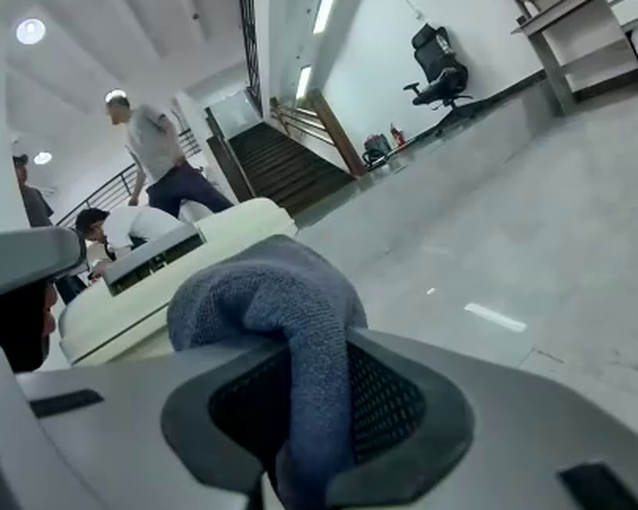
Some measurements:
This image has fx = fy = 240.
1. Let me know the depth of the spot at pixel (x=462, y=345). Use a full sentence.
From the viewpoint of this photo, the spot at pixel (x=462, y=345) is 42 centimeters away.
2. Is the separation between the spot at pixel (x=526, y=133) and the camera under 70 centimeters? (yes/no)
no
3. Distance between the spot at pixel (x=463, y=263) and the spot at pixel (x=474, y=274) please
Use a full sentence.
A string stretched from the spot at pixel (x=463, y=263) to the spot at pixel (x=474, y=274) would measure 8 centimeters.
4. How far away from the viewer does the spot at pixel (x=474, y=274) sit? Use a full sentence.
From where the picture was taken, the spot at pixel (x=474, y=274) is about 56 centimeters away.
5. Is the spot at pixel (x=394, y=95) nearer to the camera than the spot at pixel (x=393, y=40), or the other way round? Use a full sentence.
Of the spot at pixel (x=393, y=40) and the spot at pixel (x=394, y=95), nearest the camera position is the spot at pixel (x=393, y=40).
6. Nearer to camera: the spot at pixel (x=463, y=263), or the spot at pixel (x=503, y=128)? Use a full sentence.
The spot at pixel (x=463, y=263) and the spot at pixel (x=503, y=128) differ in depth, and the closer of them is the spot at pixel (x=463, y=263).
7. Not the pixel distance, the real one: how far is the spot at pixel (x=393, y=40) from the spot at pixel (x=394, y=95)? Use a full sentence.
From the spot at pixel (x=393, y=40) to the spot at pixel (x=394, y=95) it is 84 centimeters.
